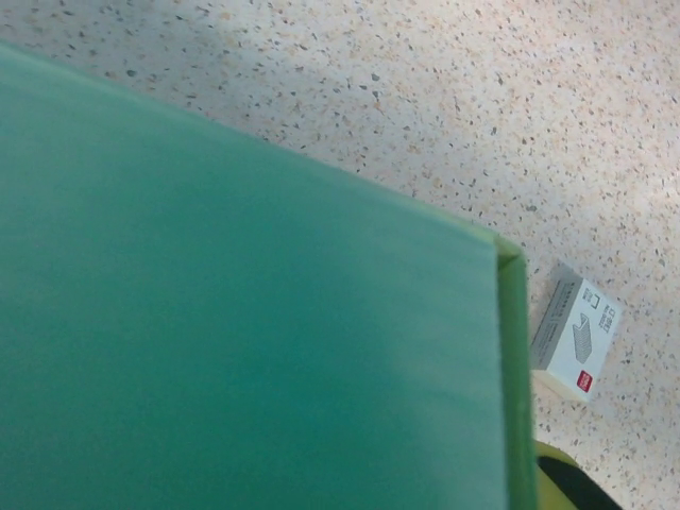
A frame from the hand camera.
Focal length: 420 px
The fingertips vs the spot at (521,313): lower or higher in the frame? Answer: The fingertips are lower in the frame.
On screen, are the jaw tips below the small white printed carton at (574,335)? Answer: Yes.
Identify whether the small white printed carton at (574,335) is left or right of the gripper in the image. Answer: right
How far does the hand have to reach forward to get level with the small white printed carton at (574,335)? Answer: Close to 3.8 in.
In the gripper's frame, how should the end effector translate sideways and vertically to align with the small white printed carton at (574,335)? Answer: Shift 4.4 in right and 2.0 in down.
